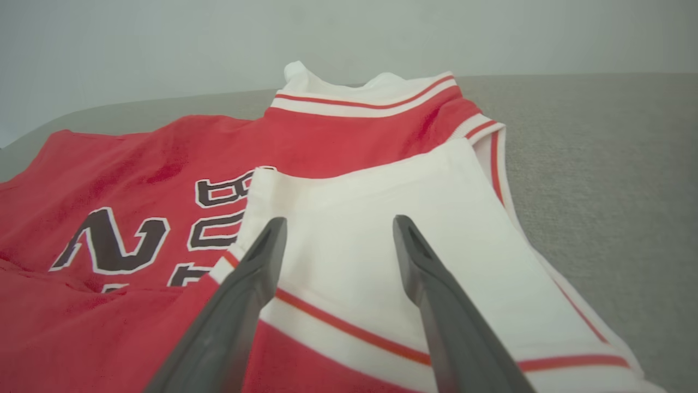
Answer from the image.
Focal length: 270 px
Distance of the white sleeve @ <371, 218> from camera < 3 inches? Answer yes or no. no
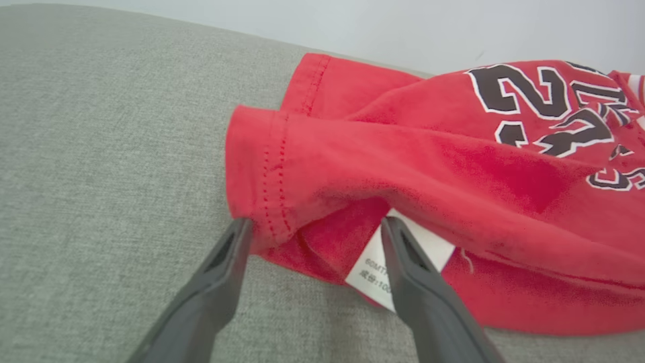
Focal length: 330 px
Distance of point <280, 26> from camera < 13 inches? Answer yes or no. no
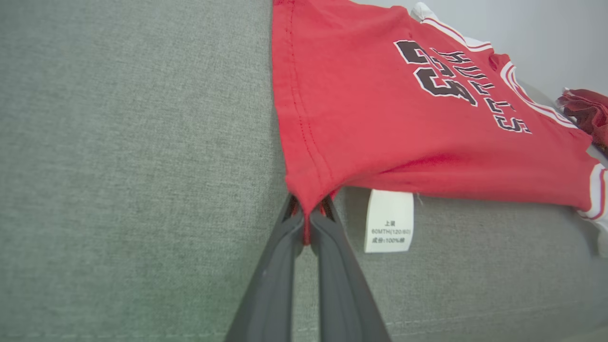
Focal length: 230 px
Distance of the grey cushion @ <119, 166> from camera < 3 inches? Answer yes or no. no
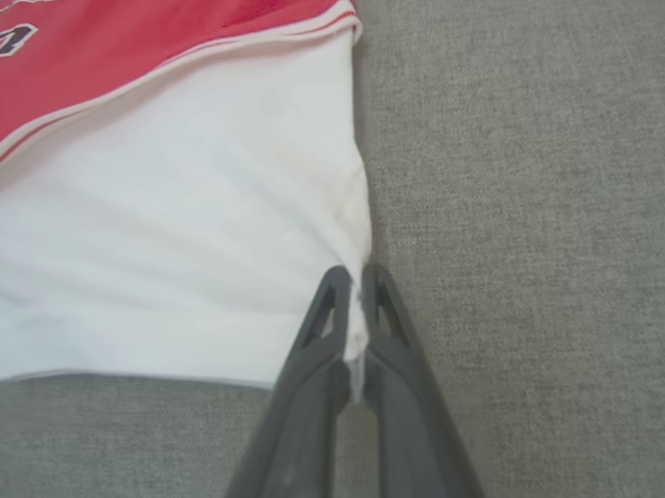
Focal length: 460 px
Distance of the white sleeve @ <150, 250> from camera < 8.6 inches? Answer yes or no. yes
